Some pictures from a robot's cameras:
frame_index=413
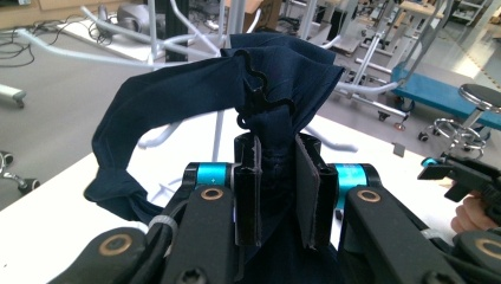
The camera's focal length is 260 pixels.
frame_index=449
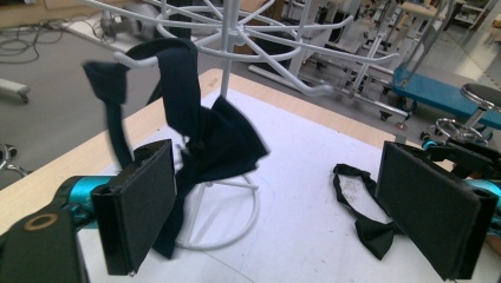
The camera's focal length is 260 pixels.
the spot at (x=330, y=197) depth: 0.35 meters.
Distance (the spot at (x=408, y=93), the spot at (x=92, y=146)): 2.17 meters.
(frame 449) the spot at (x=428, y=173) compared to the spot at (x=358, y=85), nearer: The spot at (x=428, y=173).
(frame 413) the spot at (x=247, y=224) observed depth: 0.08 meters.
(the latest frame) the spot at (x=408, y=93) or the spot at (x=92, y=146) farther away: The spot at (x=408, y=93).
